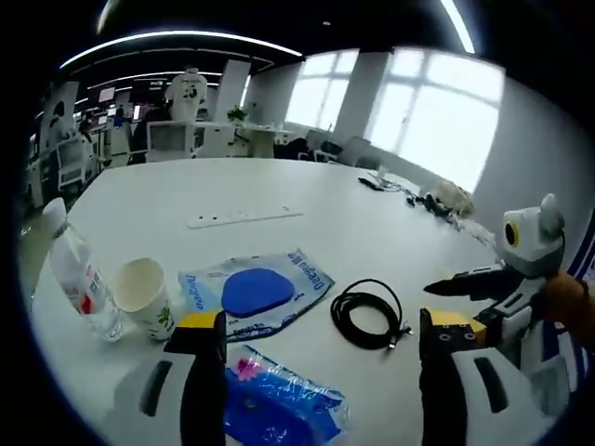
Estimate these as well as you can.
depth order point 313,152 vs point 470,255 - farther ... point 313,152
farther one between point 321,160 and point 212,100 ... point 212,100
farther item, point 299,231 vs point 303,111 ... point 303,111
